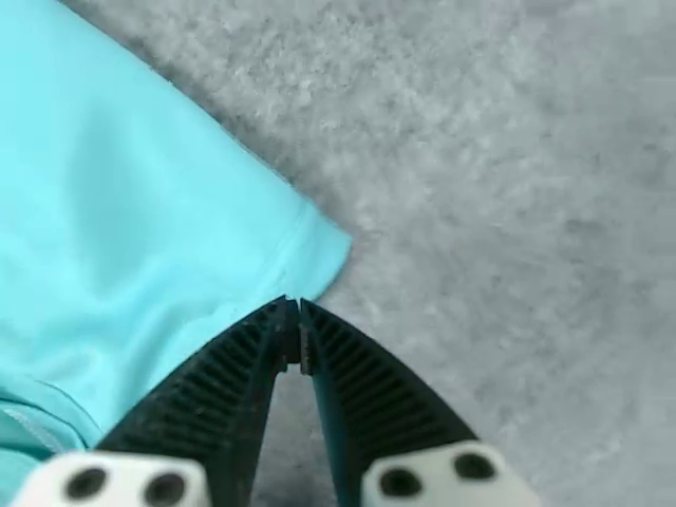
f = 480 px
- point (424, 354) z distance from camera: 21.6 cm
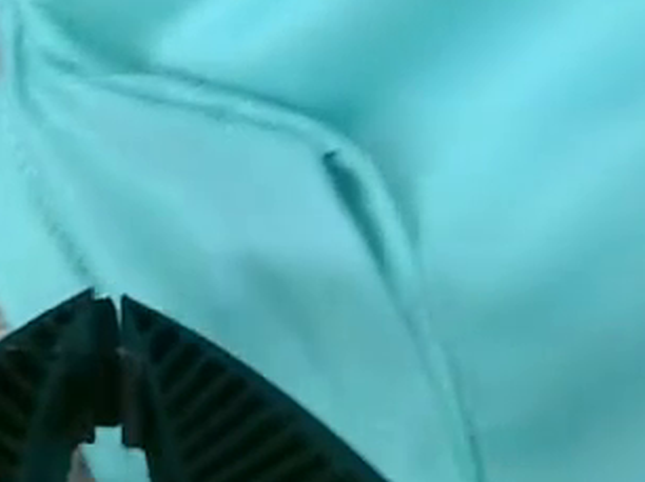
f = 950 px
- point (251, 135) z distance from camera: 14.8 cm
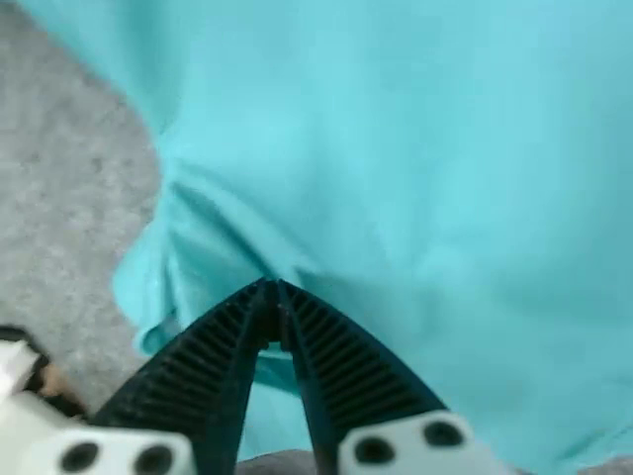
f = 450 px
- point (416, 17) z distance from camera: 10.5 cm
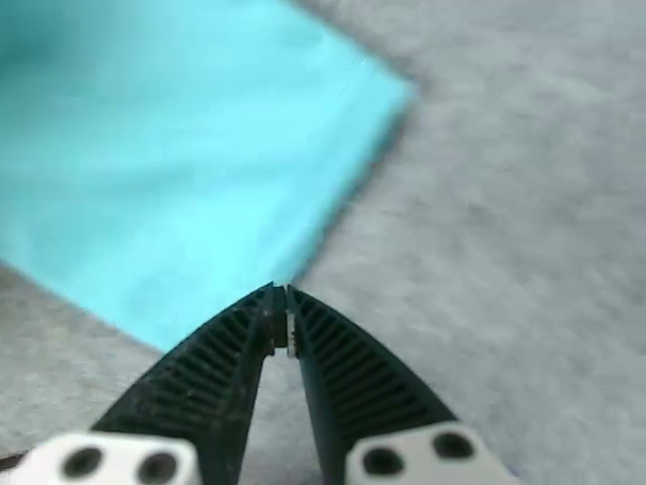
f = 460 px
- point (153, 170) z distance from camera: 19.7 cm
